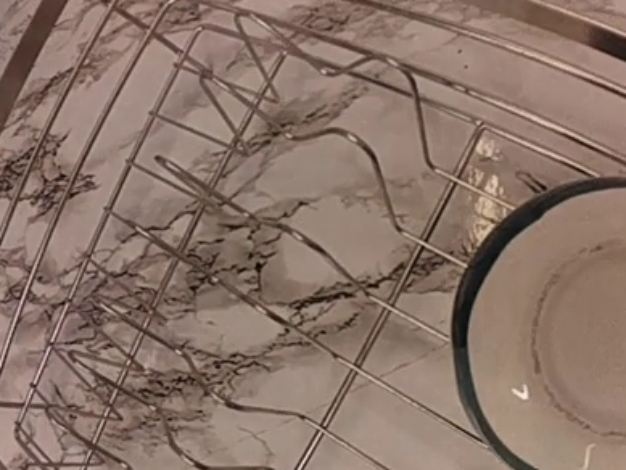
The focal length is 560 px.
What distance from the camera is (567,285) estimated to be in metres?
0.14

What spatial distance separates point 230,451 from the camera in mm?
271

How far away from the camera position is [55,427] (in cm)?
32.3

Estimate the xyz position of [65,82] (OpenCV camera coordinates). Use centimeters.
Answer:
(-18.5, -11.5, 37.7)

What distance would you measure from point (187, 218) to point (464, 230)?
0.15 metres

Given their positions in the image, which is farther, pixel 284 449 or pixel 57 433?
pixel 57 433

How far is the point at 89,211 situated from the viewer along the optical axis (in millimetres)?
340

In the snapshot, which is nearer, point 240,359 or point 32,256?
point 240,359

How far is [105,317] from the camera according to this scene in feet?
1.05

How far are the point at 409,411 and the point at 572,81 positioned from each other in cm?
17.4

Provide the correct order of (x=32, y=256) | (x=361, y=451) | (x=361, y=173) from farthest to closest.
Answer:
(x=32, y=256)
(x=361, y=173)
(x=361, y=451)

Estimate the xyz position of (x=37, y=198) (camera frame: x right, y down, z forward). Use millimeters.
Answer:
(-197, -28, 365)

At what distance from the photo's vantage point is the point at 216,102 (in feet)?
1.03

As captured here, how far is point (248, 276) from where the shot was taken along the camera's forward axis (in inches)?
11.23

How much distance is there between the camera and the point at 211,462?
27.4 cm

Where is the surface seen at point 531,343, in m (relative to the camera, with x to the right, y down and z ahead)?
(0.061, 0.030, 0.145)

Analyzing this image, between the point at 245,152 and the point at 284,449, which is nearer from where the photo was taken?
the point at 284,449

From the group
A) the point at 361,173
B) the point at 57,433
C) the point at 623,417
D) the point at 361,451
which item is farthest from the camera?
the point at 57,433

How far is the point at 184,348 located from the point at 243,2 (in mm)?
210

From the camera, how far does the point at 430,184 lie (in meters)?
0.26

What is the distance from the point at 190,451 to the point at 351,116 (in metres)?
0.20

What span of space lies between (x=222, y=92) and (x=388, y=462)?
0.22 m

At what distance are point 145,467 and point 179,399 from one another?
0.05 metres
